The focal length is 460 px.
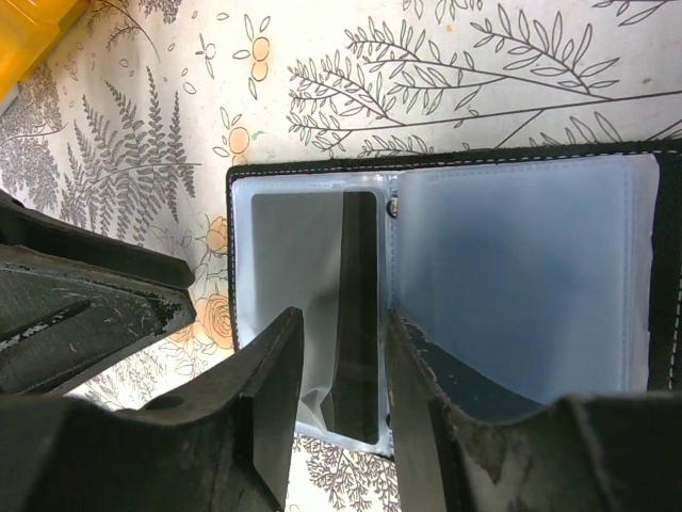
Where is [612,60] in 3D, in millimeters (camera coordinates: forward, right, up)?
(109, 65, 47)

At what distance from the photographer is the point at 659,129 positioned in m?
0.105

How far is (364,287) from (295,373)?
0.041 m

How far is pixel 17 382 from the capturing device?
6.30 inches

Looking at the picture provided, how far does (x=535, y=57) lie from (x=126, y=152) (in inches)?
8.34

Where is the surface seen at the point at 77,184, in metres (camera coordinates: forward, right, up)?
(0.292, -0.167, 0.046)

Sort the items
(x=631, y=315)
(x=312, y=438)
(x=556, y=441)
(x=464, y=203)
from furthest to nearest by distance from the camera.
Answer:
(x=312, y=438) → (x=464, y=203) → (x=631, y=315) → (x=556, y=441)

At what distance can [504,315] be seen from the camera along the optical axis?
0.122 m

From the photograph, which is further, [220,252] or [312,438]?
[220,252]

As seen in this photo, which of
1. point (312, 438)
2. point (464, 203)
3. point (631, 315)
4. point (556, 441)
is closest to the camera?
point (556, 441)

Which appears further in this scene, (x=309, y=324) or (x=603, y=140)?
(x=309, y=324)

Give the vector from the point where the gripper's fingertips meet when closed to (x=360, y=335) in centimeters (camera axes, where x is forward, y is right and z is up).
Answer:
(0.3, 0.6, -0.6)

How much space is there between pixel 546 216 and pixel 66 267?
6.02 inches

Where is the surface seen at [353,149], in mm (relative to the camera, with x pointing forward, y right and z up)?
(158, 4, 36)

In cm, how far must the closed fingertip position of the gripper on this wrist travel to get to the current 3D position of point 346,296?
0.8

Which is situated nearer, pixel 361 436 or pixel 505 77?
pixel 505 77

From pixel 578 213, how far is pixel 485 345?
42mm

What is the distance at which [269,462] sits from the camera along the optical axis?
8.2cm

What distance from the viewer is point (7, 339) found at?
0.505 feet

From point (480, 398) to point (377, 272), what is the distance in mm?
74

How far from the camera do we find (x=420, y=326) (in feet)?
0.458

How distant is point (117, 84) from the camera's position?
247 millimetres

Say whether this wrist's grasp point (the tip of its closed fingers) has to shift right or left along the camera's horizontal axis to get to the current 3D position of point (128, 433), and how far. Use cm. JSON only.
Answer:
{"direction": "left", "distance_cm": 1.8}

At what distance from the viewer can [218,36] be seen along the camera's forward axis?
193 millimetres

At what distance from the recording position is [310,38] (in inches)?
6.46

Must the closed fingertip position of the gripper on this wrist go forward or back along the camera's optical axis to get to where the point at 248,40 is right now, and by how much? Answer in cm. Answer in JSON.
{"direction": "forward", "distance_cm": 3.4}

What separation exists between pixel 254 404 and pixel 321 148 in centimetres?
11.2
